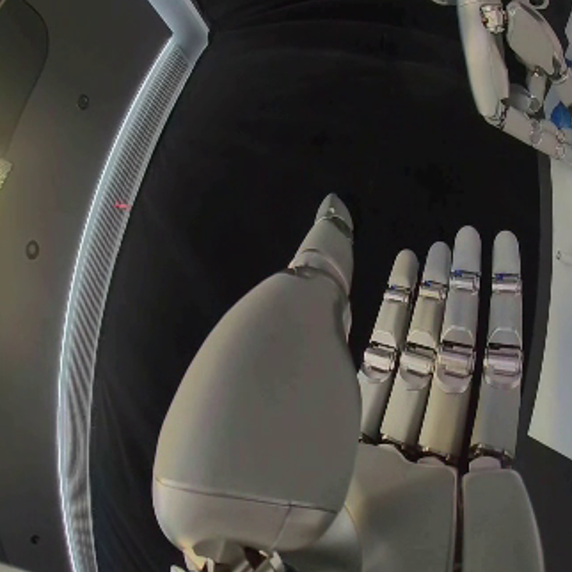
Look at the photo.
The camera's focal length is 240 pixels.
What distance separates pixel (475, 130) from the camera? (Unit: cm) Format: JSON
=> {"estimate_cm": 48.4}
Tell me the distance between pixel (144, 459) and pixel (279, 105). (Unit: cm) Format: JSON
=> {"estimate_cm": 111.3}
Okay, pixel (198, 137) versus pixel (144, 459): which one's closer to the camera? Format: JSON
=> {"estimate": "pixel (144, 459)"}
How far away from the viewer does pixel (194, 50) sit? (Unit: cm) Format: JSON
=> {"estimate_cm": 110.8}
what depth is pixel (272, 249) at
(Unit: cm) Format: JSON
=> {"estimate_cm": 66.1}
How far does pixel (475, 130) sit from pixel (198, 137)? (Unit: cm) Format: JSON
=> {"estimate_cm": 98.5}
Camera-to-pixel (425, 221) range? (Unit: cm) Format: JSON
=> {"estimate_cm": 50.3}
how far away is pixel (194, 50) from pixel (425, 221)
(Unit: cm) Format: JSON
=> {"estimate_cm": 140.7}
